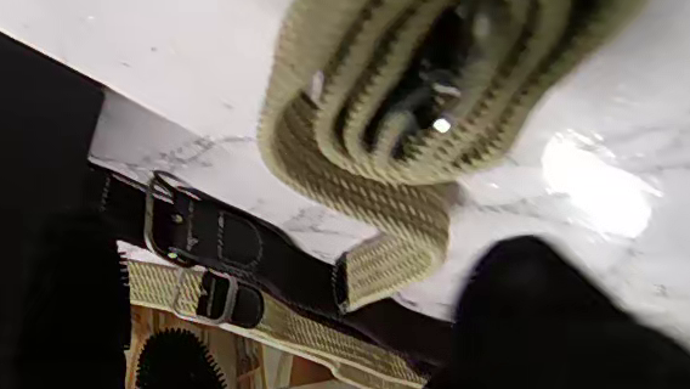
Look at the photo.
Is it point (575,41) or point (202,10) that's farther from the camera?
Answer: Point (202,10).
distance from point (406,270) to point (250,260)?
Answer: Roughly 0.082 m.
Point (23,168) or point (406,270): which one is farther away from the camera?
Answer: Point (406,270).
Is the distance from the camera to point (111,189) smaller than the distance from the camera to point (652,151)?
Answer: No.
